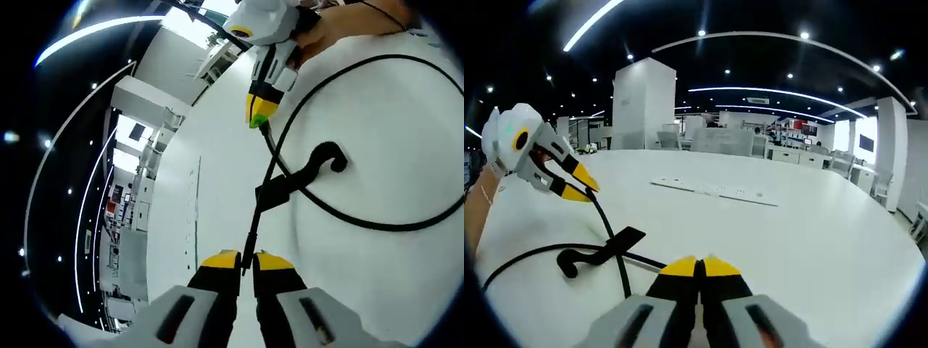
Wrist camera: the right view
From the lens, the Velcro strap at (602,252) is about 13.0 centimetres away.
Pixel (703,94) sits 485.7 centimetres from the camera.
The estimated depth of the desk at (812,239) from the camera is 15.6 centimetres.
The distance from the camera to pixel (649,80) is 229.0 centimetres.
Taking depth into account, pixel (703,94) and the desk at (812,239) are 578.3 centimetres apart.
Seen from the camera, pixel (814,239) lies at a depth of 15.3 centimetres.
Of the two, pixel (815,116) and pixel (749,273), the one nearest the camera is pixel (749,273).
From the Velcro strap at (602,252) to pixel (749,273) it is 15.3 centimetres.
